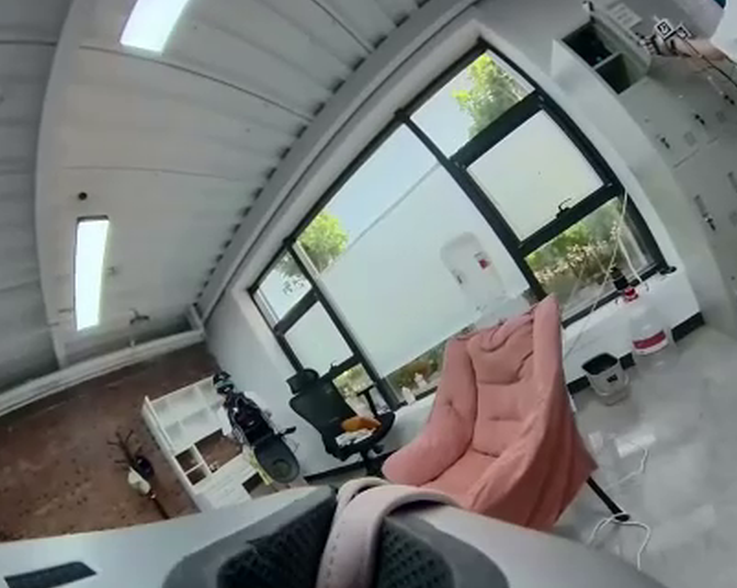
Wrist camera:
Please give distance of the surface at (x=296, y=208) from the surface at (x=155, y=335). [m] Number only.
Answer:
2.52
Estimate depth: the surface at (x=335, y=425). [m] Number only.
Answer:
2.19
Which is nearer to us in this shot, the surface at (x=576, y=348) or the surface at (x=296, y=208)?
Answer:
surface at (x=576, y=348)
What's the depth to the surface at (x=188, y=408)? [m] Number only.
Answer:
2.79
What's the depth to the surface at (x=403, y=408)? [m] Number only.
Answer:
2.53
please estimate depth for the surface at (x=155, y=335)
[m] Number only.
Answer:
3.09
